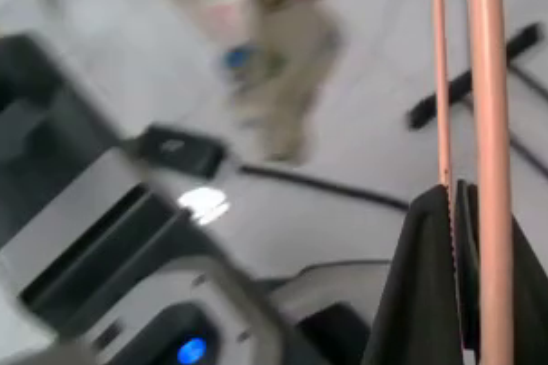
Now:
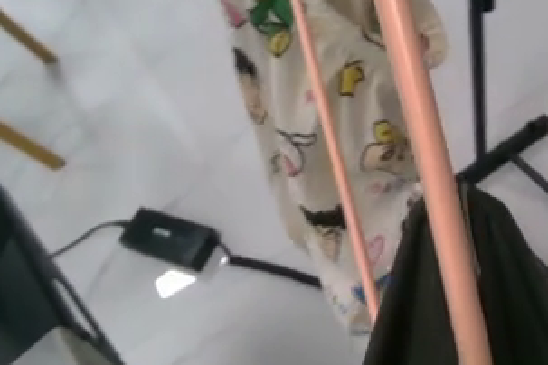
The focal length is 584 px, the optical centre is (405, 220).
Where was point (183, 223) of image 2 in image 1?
[193, 136]
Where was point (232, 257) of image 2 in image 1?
[241, 166]
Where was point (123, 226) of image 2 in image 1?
[135, 142]
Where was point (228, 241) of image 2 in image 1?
[237, 151]
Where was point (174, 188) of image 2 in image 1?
[179, 107]
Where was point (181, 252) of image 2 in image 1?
[192, 162]
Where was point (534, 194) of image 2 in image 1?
[528, 97]
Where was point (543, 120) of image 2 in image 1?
[537, 26]
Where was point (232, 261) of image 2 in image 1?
[241, 169]
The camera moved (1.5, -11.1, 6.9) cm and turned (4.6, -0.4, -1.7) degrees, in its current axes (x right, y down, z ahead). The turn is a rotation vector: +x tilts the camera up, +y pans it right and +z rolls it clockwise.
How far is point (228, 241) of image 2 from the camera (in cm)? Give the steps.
In image 1: (237, 151)
Lens distortion: small
Corrected for the turn = (237, 151) rotated by (-4.6, 0.4, 1.7) degrees = (244, 193)
Disparity in y = 193 - 241 = -48 px
Pixels from centre = 193 - 220 = -27 px
Depth = (focal length · move down - pixels from centre · move ahead) / disparity = (584 · (-11.1) - (-27) · 6.9) / (-48) = (-6482.4 - (-186.3)) / (-48) = -6296.1 / (-48) = 131.2 cm
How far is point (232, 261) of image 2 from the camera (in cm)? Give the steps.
In image 1: (241, 169)
Lens distortion: small
Corrected for the turn = (241, 169) rotated by (-4.6, 0.4, 1.7) degrees = (247, 211)
Disparity in y = 211 - 261 = -50 px
Pixels from centre = 211 - 220 = -9 px
Depth = (focal length · move down - pixels from centre · move ahead) / disparity = (584 · (-11.1) - (-9) · 6.9) / (-50) = (-6482.4 - (-62.1)) / (-50) = -6420.3 / (-50) = 128.4 cm
